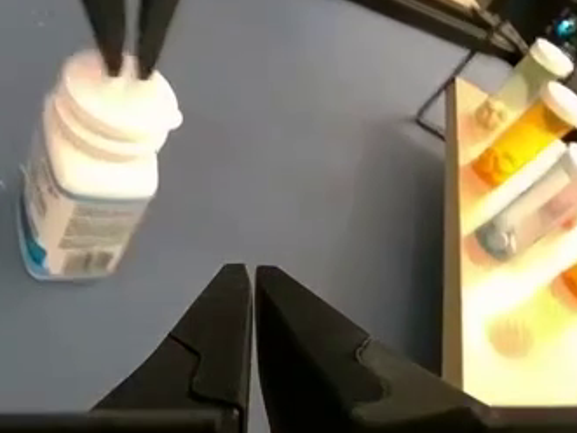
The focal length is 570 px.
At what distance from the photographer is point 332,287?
11.43 inches

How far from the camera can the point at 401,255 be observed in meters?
0.336

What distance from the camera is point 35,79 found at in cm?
27.5

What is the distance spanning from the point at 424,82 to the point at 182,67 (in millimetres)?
248

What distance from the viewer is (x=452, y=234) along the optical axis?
303 millimetres

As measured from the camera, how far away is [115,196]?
0.180 meters

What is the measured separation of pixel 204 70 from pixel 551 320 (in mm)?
236

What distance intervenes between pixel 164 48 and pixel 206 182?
113 mm

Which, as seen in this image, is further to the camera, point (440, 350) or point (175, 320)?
point (440, 350)

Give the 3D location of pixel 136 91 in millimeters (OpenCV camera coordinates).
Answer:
(-47, -39, 171)

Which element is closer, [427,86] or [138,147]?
[138,147]

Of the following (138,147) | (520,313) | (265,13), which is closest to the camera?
(138,147)

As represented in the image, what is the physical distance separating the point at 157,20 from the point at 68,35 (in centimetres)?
18.3

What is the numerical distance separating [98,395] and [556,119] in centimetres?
26.8

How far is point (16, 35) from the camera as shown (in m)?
0.288

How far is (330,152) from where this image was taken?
367 mm

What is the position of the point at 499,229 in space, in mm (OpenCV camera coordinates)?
(102, 6, 295)

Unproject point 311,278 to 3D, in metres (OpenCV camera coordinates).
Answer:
(0.010, 0.030, 0.287)

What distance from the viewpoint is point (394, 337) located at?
11.43 inches

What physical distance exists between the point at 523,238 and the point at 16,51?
10.73 inches

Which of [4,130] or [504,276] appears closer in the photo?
[4,130]

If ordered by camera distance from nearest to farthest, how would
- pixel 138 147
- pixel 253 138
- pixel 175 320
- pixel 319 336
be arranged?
pixel 319 336 → pixel 138 147 → pixel 175 320 → pixel 253 138

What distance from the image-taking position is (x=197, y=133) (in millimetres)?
314
